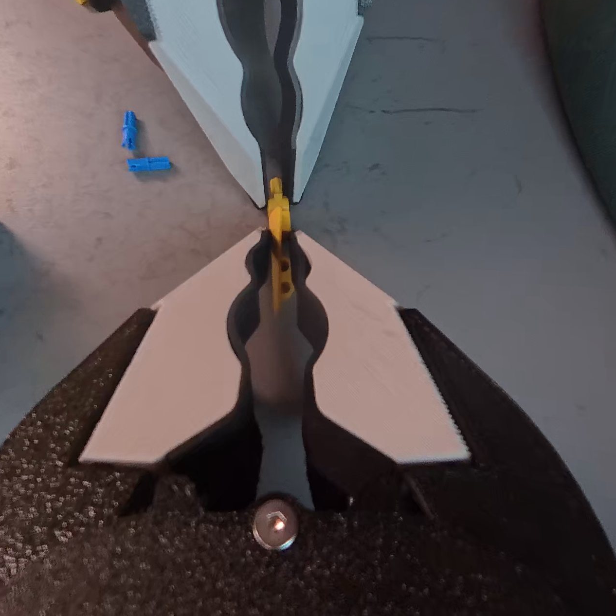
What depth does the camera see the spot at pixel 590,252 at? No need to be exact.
approx. 17cm
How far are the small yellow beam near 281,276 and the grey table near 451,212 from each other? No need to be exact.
approx. 8cm
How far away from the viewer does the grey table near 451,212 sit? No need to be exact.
approx. 17cm
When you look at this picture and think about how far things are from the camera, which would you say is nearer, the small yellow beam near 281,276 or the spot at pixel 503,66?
the small yellow beam near 281,276
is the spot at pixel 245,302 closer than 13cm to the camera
yes
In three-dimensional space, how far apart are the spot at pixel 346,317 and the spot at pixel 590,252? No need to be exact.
approx. 14cm
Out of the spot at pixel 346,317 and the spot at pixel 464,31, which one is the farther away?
the spot at pixel 464,31
